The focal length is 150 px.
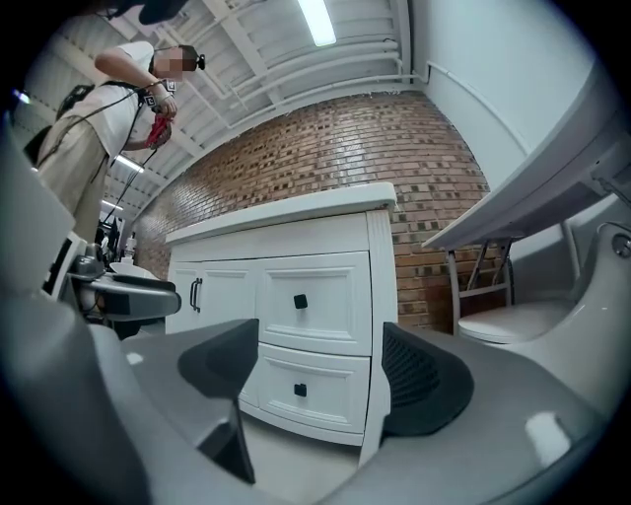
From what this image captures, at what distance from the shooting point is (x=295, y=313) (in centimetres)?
33.3

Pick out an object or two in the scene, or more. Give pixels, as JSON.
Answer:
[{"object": "person", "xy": [108, 108]}]

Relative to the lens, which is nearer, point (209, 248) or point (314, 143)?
point (209, 248)

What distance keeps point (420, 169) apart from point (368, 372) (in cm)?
103.8

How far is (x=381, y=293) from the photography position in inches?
11.00

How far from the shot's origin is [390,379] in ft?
0.216

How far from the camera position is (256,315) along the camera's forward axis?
35.9cm

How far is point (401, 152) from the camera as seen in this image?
2.608 ft

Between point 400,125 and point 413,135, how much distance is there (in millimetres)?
144

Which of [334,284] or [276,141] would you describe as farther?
[276,141]

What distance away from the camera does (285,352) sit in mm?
308

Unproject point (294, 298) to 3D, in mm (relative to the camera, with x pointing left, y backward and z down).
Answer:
(50, -323, 108)

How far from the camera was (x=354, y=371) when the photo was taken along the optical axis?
0.839 ft

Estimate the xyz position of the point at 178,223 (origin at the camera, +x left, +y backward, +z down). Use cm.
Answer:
(198.4, -167.5, -38.7)

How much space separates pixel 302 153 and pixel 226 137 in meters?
1.747

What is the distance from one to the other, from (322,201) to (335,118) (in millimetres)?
1291

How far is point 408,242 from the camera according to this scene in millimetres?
698

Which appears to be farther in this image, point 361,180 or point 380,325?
point 361,180
